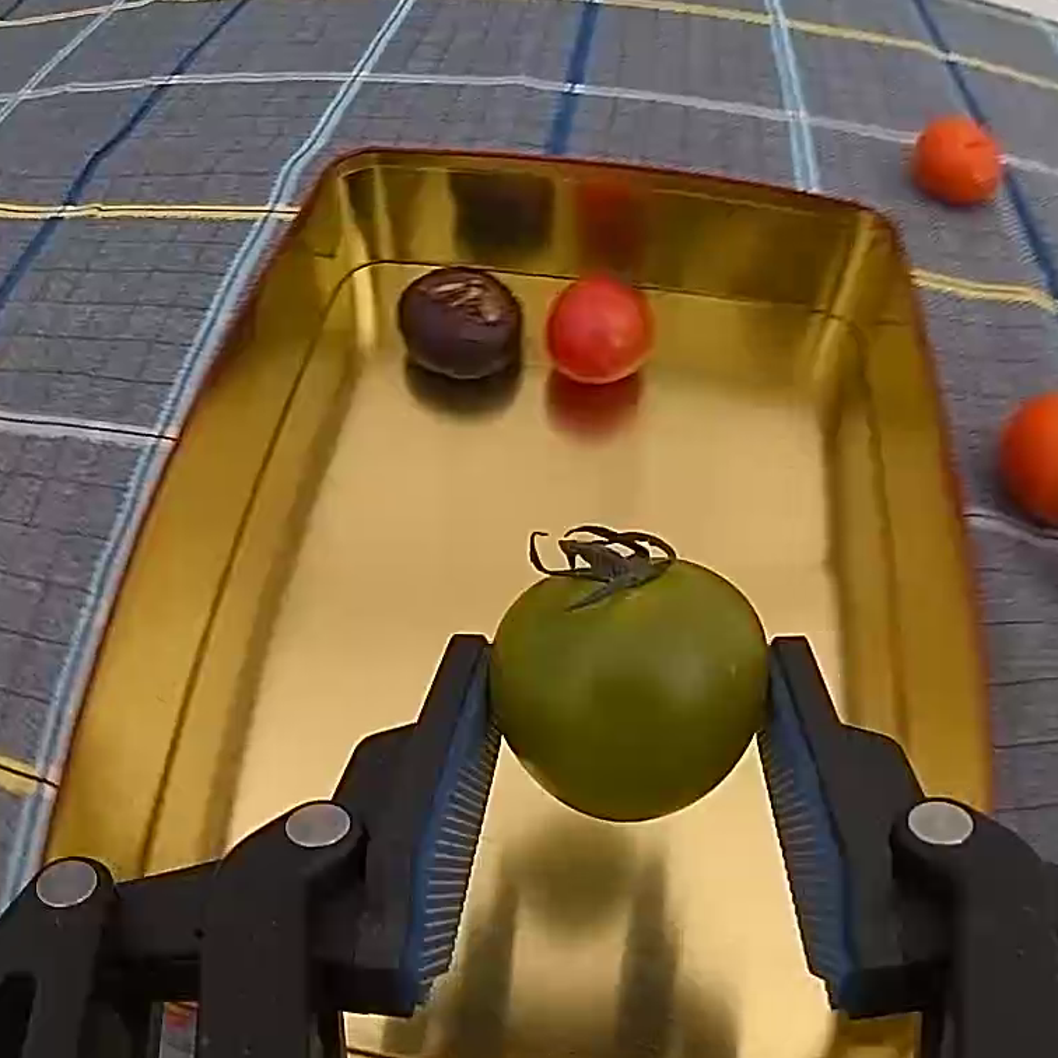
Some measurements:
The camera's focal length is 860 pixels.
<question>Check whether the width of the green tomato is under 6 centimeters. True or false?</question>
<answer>true</answer>
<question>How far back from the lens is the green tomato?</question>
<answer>~10.0 centimeters</answer>
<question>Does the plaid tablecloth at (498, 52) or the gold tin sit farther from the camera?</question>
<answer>the plaid tablecloth</answer>
